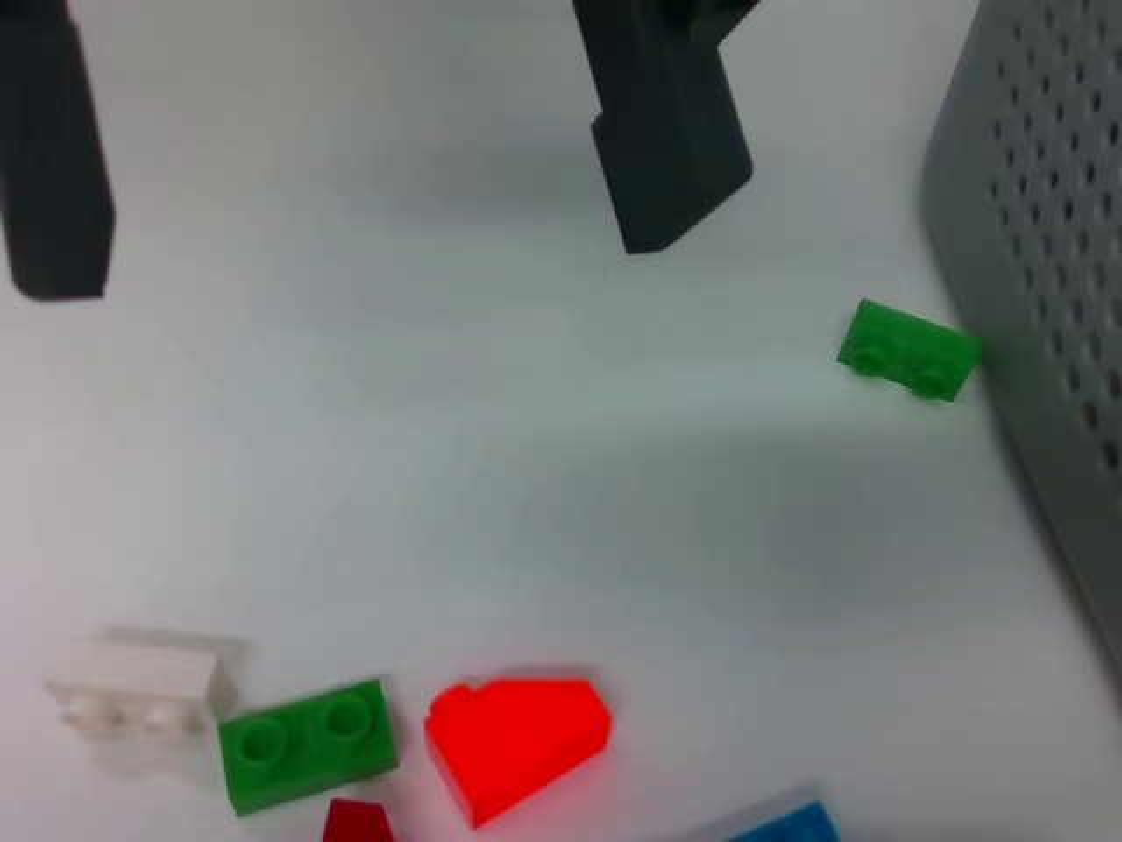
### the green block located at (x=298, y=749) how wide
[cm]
1.7 centimeters

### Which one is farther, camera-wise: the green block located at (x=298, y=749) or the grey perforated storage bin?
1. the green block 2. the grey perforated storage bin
2

